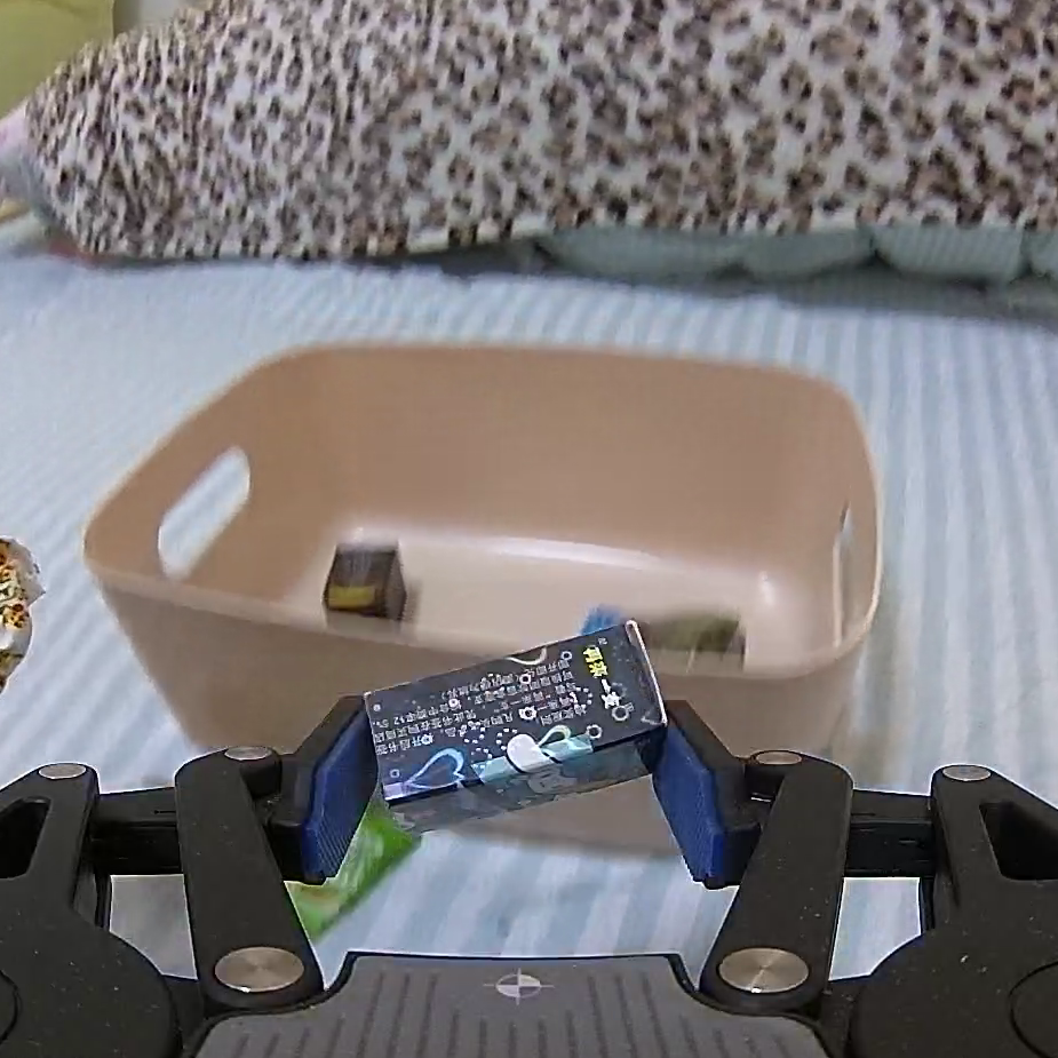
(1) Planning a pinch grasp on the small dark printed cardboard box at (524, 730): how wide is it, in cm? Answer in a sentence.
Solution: The true width of the small dark printed cardboard box at (524, 730) is 2.4 cm.
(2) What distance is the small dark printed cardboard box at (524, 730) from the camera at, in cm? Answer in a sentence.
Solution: Seen from the camera, the small dark printed cardboard box at (524, 730) lies at a depth of 12.6 cm.
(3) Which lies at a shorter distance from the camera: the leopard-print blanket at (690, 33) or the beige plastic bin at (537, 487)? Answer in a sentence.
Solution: Weighing the leopard-print blanket against the beige plastic bin at (537, 487) for camera distance, the nearer is the beige plastic bin.
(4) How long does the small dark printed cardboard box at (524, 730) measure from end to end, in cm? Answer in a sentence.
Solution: At its longest, the small dark printed cardboard box at (524, 730) measures roughly 4.4 cm.
